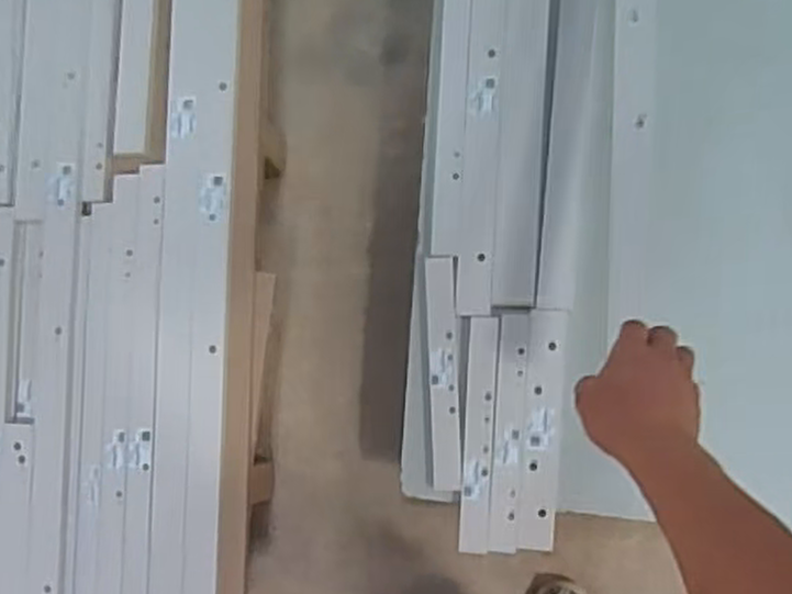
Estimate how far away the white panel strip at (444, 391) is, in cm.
124.2
